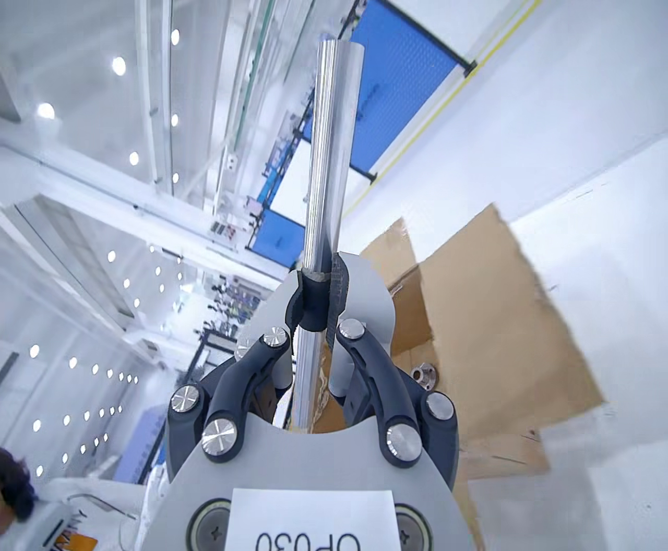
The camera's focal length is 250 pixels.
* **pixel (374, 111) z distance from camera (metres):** 2.7
